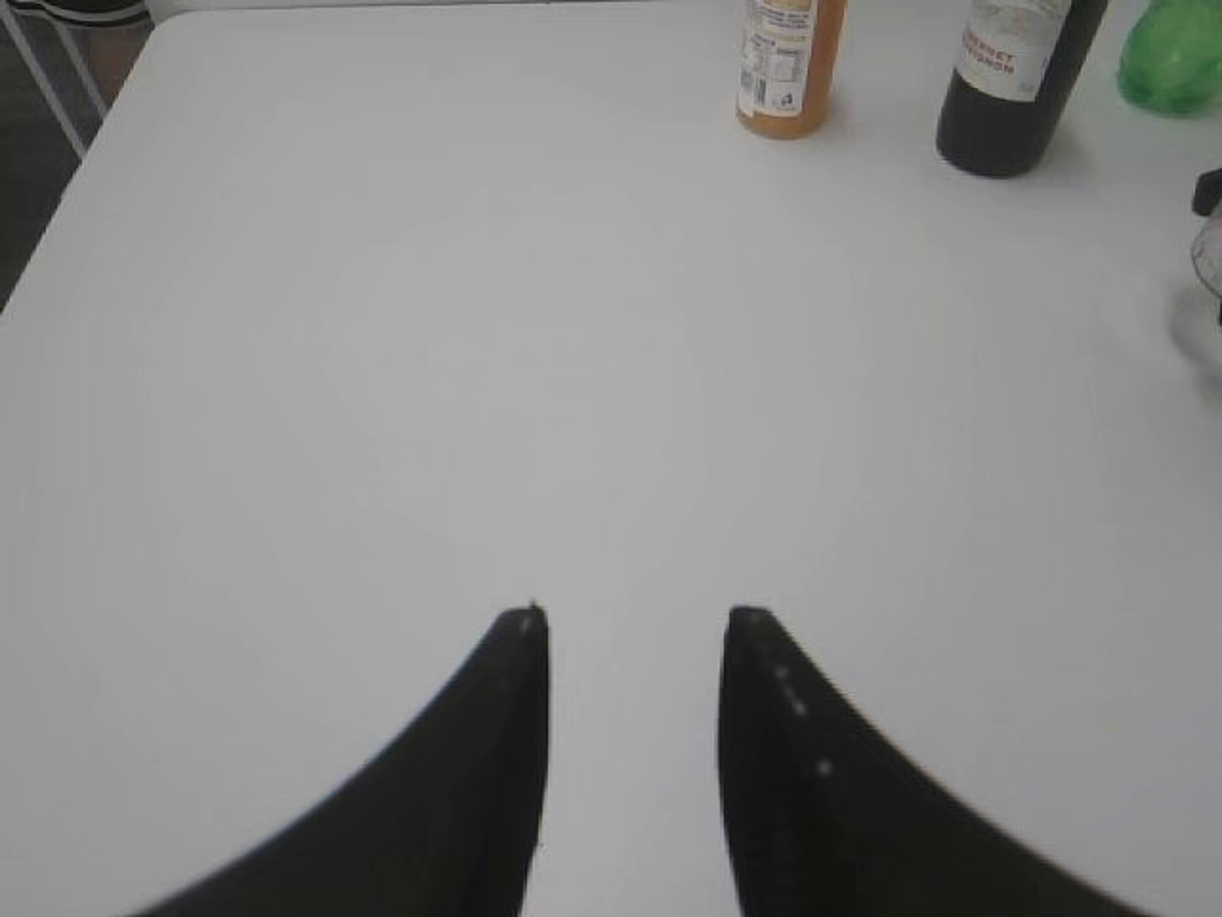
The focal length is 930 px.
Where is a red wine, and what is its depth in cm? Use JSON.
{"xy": [1024, 46], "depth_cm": 45.0}
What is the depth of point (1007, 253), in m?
0.481
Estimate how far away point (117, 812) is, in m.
0.310
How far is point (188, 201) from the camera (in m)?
0.497
